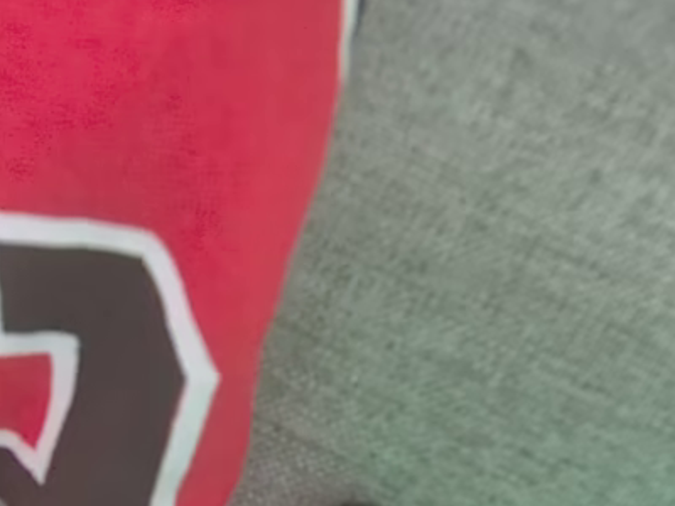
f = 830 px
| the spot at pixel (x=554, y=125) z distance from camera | 0.098 metres |
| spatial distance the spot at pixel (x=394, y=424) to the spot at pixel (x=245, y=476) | 0.018 metres |
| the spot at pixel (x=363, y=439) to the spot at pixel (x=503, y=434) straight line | 0.015 metres |
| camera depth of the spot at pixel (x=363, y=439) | 0.094 metres |
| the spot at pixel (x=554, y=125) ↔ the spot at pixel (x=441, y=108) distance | 0.012 metres |
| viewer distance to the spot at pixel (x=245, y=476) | 0.093 metres |
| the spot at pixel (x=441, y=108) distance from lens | 0.098 metres |
